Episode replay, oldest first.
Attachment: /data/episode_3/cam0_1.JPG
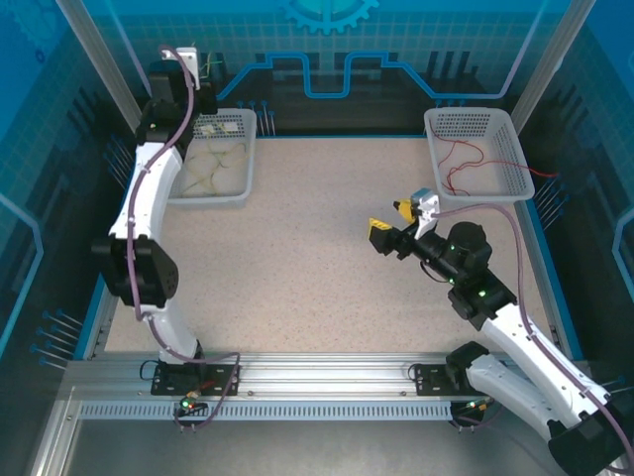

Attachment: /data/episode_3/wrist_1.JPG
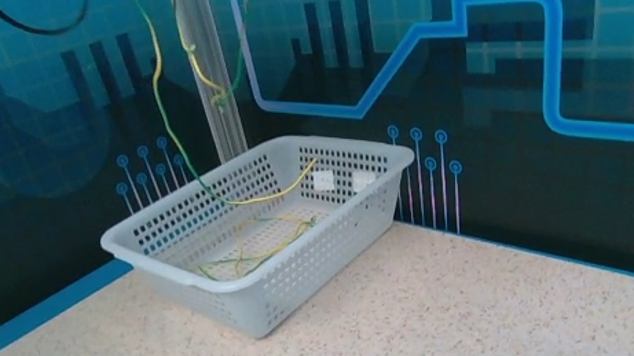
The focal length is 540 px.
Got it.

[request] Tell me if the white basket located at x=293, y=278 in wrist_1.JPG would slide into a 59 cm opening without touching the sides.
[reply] Yes.
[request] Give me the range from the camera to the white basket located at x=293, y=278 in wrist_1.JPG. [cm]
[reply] That's 58.4 cm.
